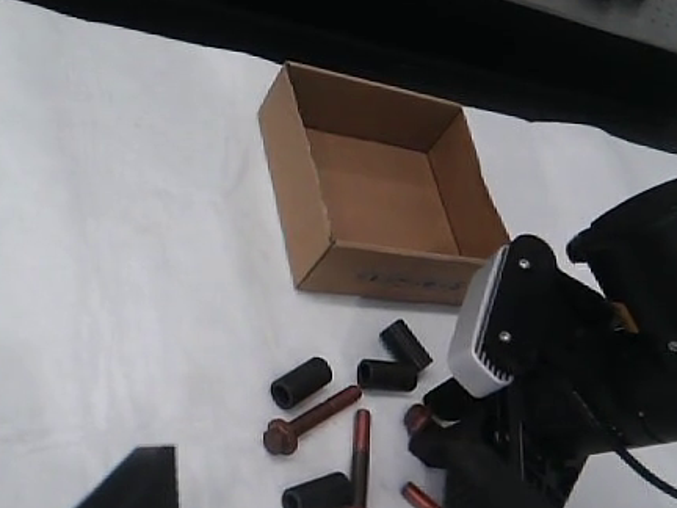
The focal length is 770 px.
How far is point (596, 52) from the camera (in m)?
0.750
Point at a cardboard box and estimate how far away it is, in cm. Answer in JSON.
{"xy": [387, 214], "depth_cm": 54.1}
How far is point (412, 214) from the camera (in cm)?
55.3
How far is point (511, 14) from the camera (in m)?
0.684
